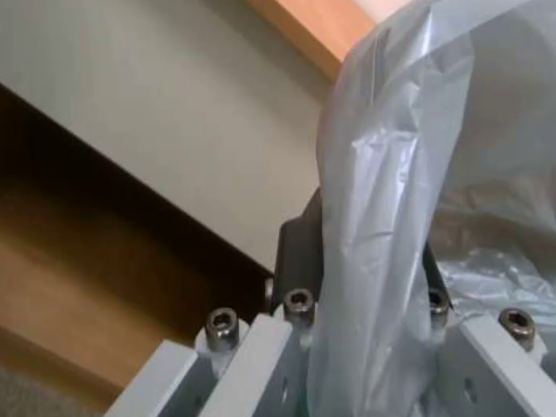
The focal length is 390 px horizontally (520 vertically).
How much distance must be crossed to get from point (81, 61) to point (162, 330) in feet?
1.02

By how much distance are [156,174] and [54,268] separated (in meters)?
0.25

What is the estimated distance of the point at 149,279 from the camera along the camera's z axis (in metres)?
0.55

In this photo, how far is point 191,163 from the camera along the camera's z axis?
30.9cm

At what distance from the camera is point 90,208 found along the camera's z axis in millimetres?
563

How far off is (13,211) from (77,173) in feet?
0.33

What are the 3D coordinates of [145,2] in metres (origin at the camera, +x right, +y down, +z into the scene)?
(-0.086, -0.102, 0.260)

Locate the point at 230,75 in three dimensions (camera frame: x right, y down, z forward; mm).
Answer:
(-33, -71, 275)

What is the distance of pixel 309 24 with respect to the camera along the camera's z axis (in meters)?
0.26

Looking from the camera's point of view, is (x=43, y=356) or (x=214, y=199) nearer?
(x=214, y=199)

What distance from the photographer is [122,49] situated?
0.27 meters

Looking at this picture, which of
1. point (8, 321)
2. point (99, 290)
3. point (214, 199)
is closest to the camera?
point (214, 199)

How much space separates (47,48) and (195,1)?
4.36 inches

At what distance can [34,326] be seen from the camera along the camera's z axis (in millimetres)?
438

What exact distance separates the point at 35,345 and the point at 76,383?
5.3 centimetres

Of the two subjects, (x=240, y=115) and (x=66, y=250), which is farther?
(x=66, y=250)

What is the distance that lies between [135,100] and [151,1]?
56 millimetres

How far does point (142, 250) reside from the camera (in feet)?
1.88

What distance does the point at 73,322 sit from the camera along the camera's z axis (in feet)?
1.51

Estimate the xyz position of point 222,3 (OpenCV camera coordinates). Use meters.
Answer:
(-0.036, -0.100, 0.253)

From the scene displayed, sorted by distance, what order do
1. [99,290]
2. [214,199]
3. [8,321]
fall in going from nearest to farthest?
[214,199], [8,321], [99,290]

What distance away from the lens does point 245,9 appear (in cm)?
25.2

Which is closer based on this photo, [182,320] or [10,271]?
[10,271]
